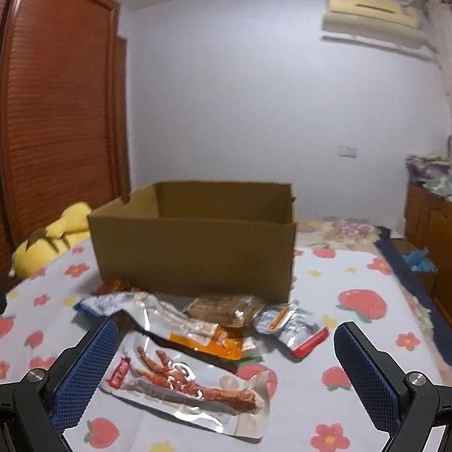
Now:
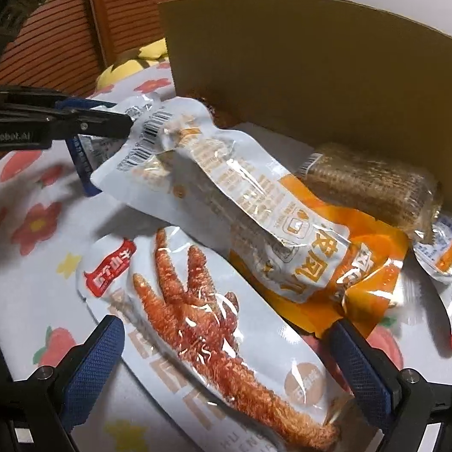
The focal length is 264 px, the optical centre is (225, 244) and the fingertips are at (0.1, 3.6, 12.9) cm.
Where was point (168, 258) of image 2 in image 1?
[148, 357]
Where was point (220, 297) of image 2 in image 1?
[179, 364]
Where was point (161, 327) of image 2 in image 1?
[160, 383]
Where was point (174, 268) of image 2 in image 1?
[153, 360]
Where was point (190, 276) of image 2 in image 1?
[162, 360]
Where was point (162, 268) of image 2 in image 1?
[148, 362]
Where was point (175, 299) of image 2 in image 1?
[161, 371]
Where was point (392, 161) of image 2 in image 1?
[233, 295]
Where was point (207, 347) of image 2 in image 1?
[182, 383]
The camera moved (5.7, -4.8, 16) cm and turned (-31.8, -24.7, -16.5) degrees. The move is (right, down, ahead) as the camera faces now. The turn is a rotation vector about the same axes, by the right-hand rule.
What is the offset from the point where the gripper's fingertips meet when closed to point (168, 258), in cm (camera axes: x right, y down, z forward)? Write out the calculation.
Same point in image 1: (148, 357)
Lens distortion: too large to triangulate
Estimated depth ≈ 12.6 cm
Right of the camera = (x − centre x) × depth / focal length = (168 − 225) × 12.6 / 264 = -2.7 cm
Down from the camera = (y − centre y) × depth / focal length = (258 − 244) × 12.6 / 264 = 0.7 cm
From the fingertips = (right, down, depth) − fingertips = (-2.7, 0.7, 12.6) − (0.1, 3.6, 12.9) = (-2.8, -2.9, -0.3) cm
If I closed now, would that point be between the fingertips? no
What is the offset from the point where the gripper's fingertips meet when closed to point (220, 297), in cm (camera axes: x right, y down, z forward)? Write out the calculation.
Same point in image 1: (179, 364)
Lens distortion: too large to triangulate
Estimated depth ≈ 11.5 cm
Right of the camera = (x − centre x) × depth / focal length = (220 − 225) × 11.5 / 264 = -0.2 cm
Down from the camera = (y − centre y) × depth / focal length = (297 − 244) × 11.5 / 264 = 2.3 cm
From the fingertips = (right, down, depth) − fingertips = (-0.2, 2.3, 11.5) − (0.1, 3.6, 12.9) = (-0.3, -1.3, -1.4) cm
If I closed now, would that point be between the fingertips? maybe
